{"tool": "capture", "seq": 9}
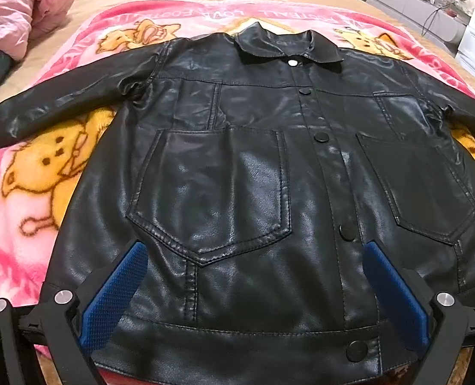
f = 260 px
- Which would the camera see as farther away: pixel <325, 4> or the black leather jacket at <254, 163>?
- pixel <325, 4>
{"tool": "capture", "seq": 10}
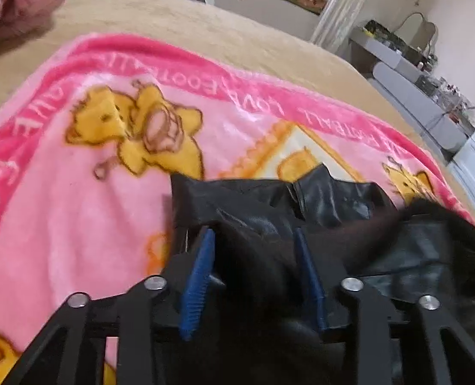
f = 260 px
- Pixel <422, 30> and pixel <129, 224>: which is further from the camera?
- pixel <422, 30>
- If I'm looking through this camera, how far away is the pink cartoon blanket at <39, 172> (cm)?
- 22.7 centimeters
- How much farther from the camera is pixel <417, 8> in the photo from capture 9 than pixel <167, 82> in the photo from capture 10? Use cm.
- 77.0 centimeters
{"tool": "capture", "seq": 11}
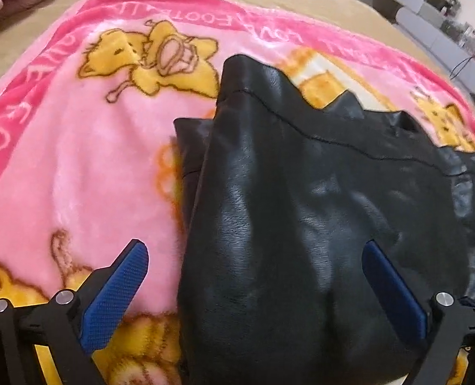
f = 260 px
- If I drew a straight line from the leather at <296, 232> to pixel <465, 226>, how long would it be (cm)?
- 22.0 centimeters
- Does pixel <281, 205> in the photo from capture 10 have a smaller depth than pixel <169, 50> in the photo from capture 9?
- yes
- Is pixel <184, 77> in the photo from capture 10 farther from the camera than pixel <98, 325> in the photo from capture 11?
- yes
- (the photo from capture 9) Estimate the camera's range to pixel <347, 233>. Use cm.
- 19.7 centimeters
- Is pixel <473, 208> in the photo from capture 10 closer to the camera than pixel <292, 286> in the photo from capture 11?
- no
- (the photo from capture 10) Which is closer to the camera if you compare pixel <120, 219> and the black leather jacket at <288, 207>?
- pixel <120, 219>
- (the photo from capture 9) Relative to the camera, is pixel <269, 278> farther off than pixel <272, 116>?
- no
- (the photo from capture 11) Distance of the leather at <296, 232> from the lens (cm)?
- 15.1 centimeters
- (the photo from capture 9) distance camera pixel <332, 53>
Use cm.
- 40.7 centimeters
